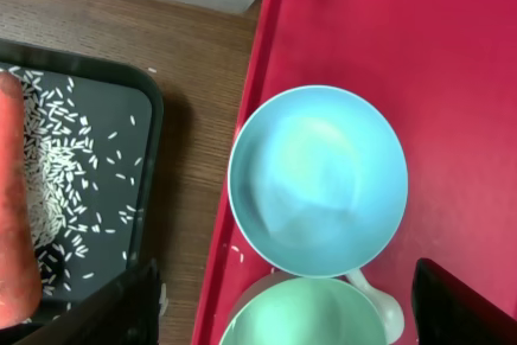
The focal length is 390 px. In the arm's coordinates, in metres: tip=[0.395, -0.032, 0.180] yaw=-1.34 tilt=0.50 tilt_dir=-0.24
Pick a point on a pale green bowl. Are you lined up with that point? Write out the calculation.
Pale green bowl: at (311, 317)
Where the gripper would land: (230, 192)
Gap right in the picture ≈ 0.066 m
Gap up in the picture ≈ -0.104 m
Picture right, in the arm's axes = (cos(yaw), sin(yaw)) = (cos(-1.34), sin(-1.34)) = (0.229, -0.973)
Picture up, in the arm's axes = (-sin(yaw), cos(yaw)) = (0.973, 0.229)
Move = gap right × picture right + gap up × picture up = 0.066 × (0.229, -0.973) + (-0.104) × (0.973, 0.229) = (-0.086, -0.088) m
New position = tip + move = (0.395, -0.032) + (-0.086, -0.088) = (0.309, -0.120) m
Distance to move = √((-0.086)² + (-0.088)²) = 0.123 m
Lined up (within 0.02 m)? 0.123 ≥ 0.02, so no
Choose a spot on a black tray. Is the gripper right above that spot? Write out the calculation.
Black tray: at (116, 93)
Where the gripper would land: (230, 192)
Gap right in the picture ≈ -0.073 m
Gap up in the picture ≈ 0.062 m
Picture right, in the arm's axes = (cos(yaw), sin(yaw)) = (cos(-1.34), sin(-1.34)) = (0.229, -0.973)
Picture up, in the arm's axes = (-sin(yaw), cos(yaw)) = (0.973, 0.229)
Move = gap right × picture right + gap up × picture up = -0.073 × (0.229, -0.973) + 0.062 × (0.973, 0.229) = (0.044, 0.085) m
New position = tip + move = (0.395, -0.032) + (0.044, 0.085) = (0.439, 0.053) m
Distance to move = √(0.044² + 0.085²) = 0.096 m
Lined up (within 0.02 m)? 0.096 ≥ 0.02, so no
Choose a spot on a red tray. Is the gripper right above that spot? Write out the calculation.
Red tray: at (444, 20)
Where the gripper would land: (230, 192)
Gap right in the picture ≈ 0.177 m
Gap up in the picture ≈ 0.133 m
Picture right, in the arm's axes = (cos(yaw), sin(yaw)) = (cos(-1.34), sin(-1.34)) = (0.229, -0.973)
Picture up, in the arm's axes = (-sin(yaw), cos(yaw)) = (0.973, 0.229)
Move = gap right × picture right + gap up × picture up = 0.177 × (0.229, -0.973) + 0.133 × (0.973, 0.229) = (0.170, -0.142) m
New position = tip + move = (0.395, -0.032) + (0.170, -0.142) = (0.565, -0.174) m
Distance to move = √(0.170² + (-0.142)²) = 0.222 m
Lined up (within 0.02 m)? 0.222 ≥ 0.02, so no
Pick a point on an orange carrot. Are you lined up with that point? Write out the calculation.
Orange carrot: at (0, 283)
Where the gripper would land: (230, 192)
Gap right in the picture ≈ -0.127 m
Gap up in the picture ≈ -0.049 m
Picture right, in the arm's axes = (cos(yaw), sin(yaw)) = (cos(-1.34), sin(-1.34)) = (0.229, -0.973)
Picture up, in the arm's axes = (-sin(yaw), cos(yaw)) = (0.973, 0.229)
Move = gap right × picture right + gap up × picture up = -0.127 × (0.229, -0.973) + (-0.049) × (0.973, 0.229) = (-0.077, 0.112) m
New position = tip + move = (0.395, -0.032) + (-0.077, 0.112) = (0.318, 0.080) m
Distance to move = √((-0.077)² + 0.112²) = 0.136 m
Lined up (within 0.02 m)? 0.136 ≥ 0.02, so no
